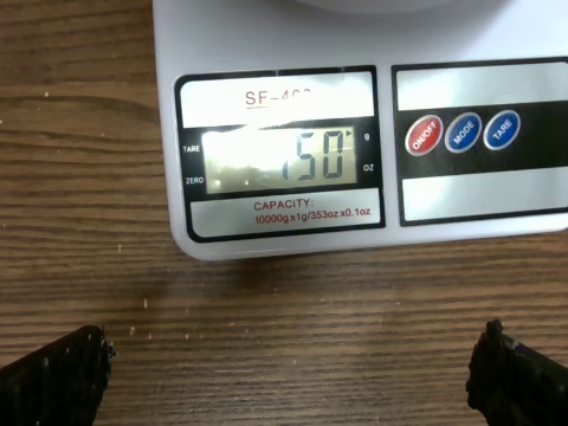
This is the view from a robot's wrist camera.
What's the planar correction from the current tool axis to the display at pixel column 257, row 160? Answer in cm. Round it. Left 1 centimeter and up 3 centimeters.
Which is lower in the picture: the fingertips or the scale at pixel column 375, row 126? In the picture, the fingertips appear lower than the scale at pixel column 375, row 126.
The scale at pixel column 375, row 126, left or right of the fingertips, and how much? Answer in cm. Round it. Right 3 centimeters.
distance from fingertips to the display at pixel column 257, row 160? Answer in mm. Approx. 64 millimeters.
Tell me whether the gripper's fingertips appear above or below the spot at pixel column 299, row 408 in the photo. In the photo, the gripper's fingertips are above the spot at pixel column 299, row 408.
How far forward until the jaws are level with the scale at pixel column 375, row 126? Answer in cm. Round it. Approx. 6 centimeters.
